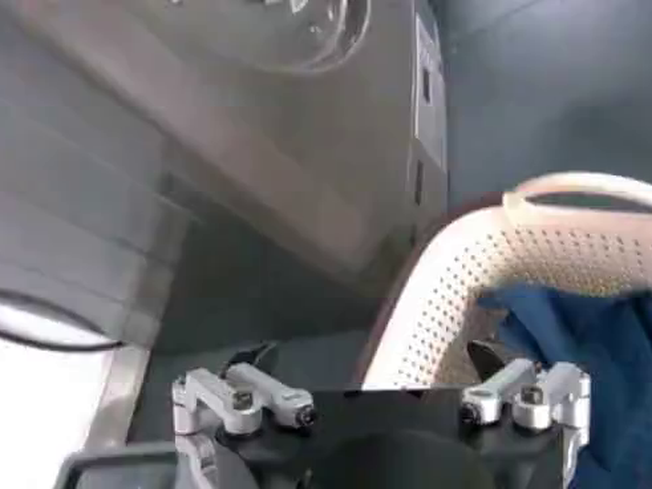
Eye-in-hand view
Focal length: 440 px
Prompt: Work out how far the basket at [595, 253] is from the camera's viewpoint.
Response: Roughly 0.374 m.

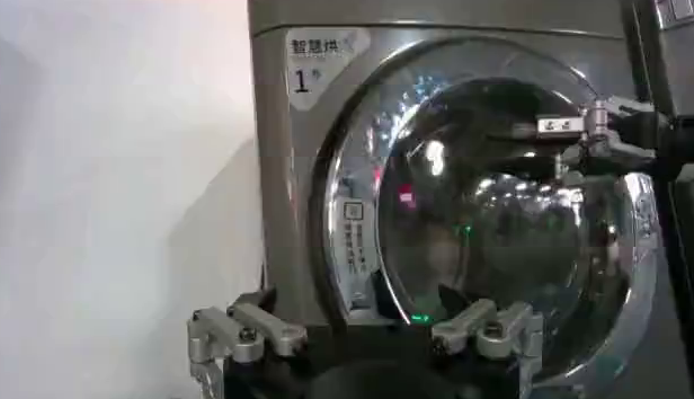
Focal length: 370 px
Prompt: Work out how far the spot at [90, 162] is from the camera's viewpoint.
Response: Roughly 1.072 m.

